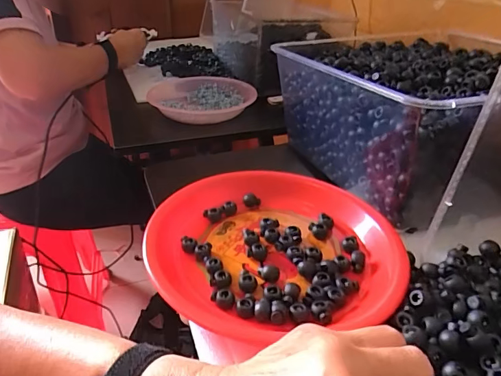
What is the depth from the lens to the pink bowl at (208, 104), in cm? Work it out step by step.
Opposite edges: (146, 100), (255, 100)
True size across the view ≈ 20.3 cm
Size in pixels = 255 - 146 = 109 px
Focal length ≈ 410 px
Distance = focal length × true size / size in pixels = 410 × 20.3 / 109 = 76.4 cm
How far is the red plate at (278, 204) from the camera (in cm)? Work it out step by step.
Opposite edges: (143, 257), (407, 257)
True size across the view ≈ 25.5 cm
Size in pixels = 407 - 143 = 264 px
Distance = focal length × true size / size in pixels = 410 × 25.5 / 264 = 39.6 cm
